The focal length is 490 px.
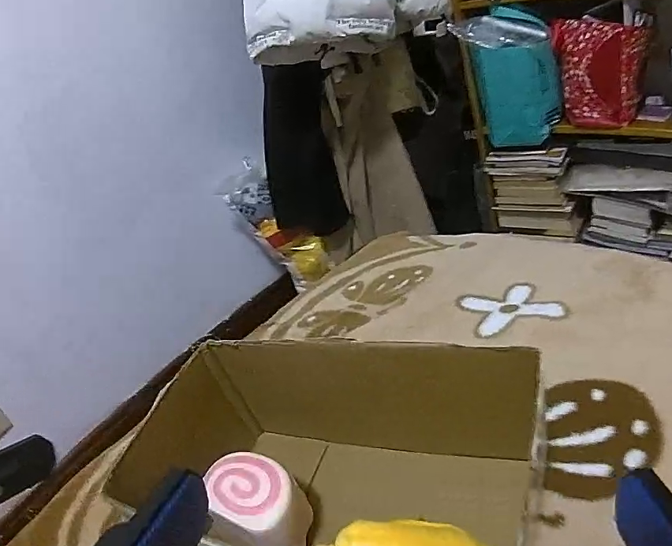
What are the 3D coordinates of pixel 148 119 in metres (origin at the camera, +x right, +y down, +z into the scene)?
(-0.482, -0.394, 1.133)

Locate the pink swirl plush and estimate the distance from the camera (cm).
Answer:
(257,502), 27.9 cm

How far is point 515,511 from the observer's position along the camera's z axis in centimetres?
26.8

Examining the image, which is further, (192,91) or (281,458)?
(192,91)

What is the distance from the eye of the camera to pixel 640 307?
1.308 ft

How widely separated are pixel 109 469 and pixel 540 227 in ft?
3.464

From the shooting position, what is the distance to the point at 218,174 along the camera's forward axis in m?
1.294

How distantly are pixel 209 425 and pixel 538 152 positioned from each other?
97.4cm

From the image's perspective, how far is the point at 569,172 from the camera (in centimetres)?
105.5

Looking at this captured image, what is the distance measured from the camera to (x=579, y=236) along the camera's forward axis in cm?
109.0

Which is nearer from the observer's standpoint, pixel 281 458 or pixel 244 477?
pixel 244 477

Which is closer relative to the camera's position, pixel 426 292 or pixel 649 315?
pixel 649 315

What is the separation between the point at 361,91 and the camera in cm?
110.8

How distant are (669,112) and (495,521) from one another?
3.507ft

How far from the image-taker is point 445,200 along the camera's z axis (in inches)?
50.17

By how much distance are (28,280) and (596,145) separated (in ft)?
4.444

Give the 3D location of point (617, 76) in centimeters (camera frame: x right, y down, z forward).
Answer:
(57.5, -44.1, 85.3)

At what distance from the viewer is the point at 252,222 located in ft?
4.173
